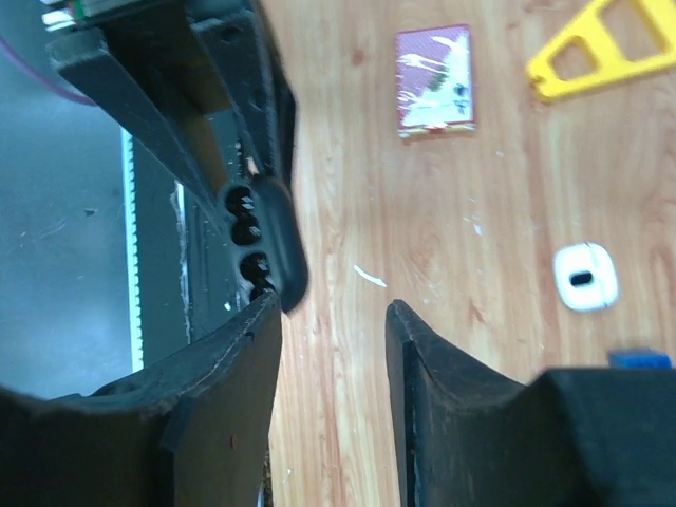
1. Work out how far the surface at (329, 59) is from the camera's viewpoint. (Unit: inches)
Looks like 17.2 inches.
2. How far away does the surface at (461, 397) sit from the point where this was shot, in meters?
I'd say 0.067 meters.
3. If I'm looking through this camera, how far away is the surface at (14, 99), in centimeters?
Estimated at 50.9 centimeters.
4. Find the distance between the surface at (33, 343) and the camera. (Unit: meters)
Around 0.496 meters.
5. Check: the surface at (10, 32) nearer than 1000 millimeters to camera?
Yes.
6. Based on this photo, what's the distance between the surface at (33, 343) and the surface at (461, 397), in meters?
Best guess: 0.557 meters.
